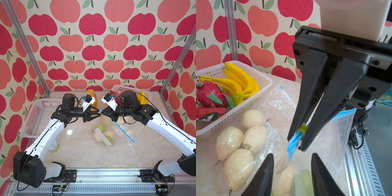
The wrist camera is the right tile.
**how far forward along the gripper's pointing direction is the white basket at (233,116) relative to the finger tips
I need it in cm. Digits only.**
24.0

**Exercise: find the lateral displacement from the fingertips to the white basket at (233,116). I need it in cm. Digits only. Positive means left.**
+20.3

